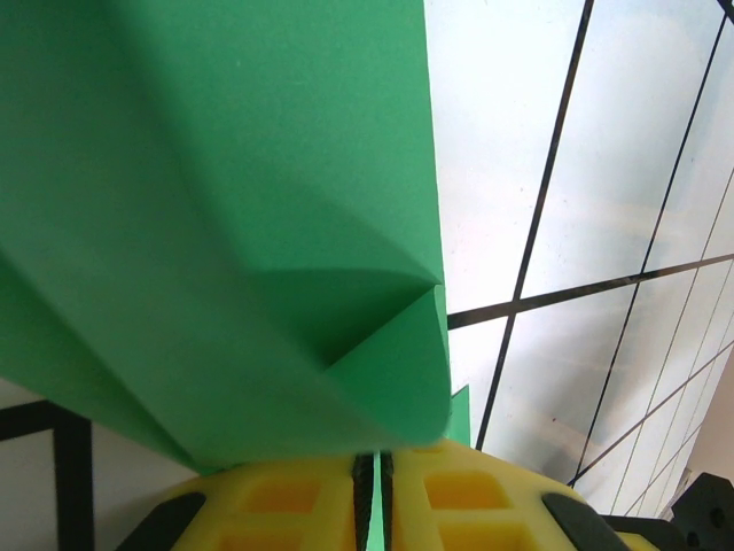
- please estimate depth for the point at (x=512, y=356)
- 5.0 in
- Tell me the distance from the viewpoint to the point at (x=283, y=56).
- 2.2 in
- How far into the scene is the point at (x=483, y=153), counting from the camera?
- 3.6 in
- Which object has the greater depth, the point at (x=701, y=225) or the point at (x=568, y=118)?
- The point at (x=701, y=225)
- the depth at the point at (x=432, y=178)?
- 3.1 in
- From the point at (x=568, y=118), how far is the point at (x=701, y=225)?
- 6.8 in
